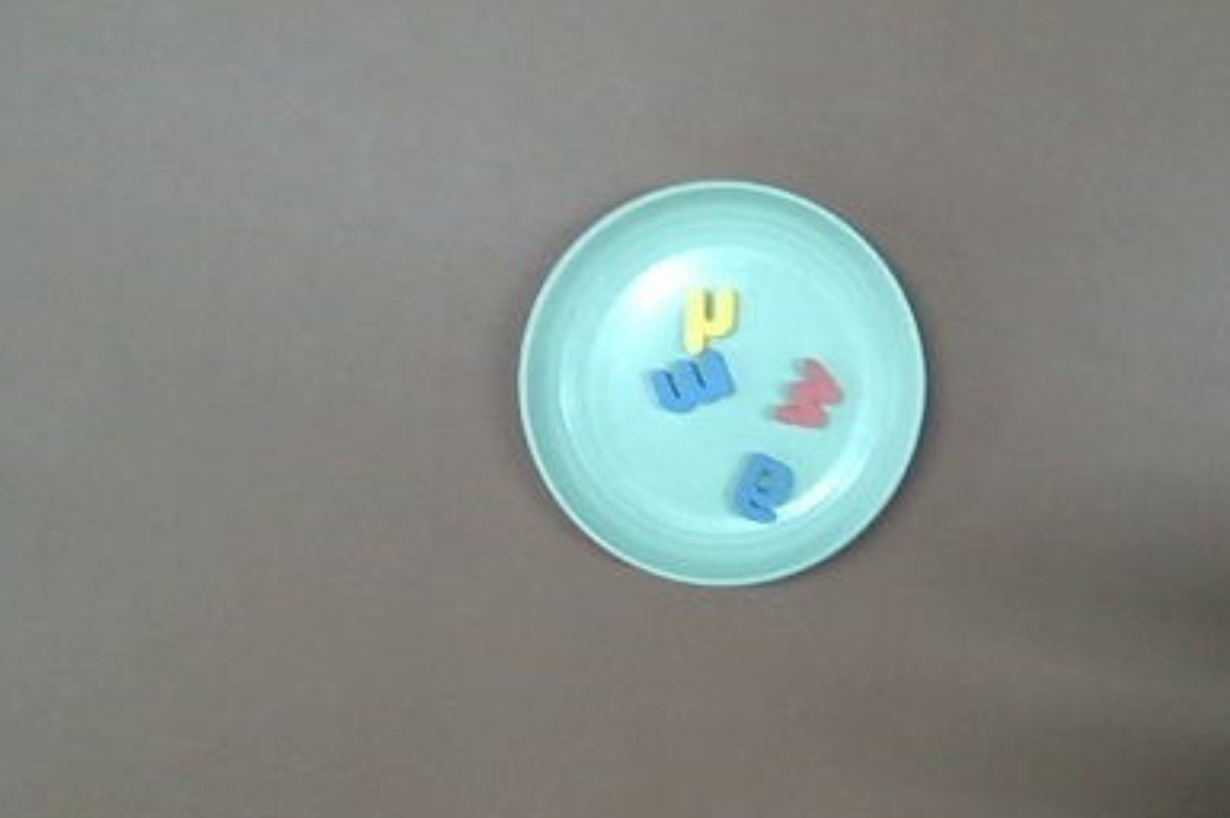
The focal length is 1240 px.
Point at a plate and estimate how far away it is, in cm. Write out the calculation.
Position in the image: (723, 362)
Edge pixels: (522, 383), (924, 383)
Size in the image = 924 - 522 = 402 px
True size ~ 20.0 cm
Distance from the camera = focal length * true size / size in the image = 1240 * 20.0 / 402 = 61.7 cm
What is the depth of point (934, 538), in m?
0.641
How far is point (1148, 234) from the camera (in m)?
0.622
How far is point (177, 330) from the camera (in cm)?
64.4
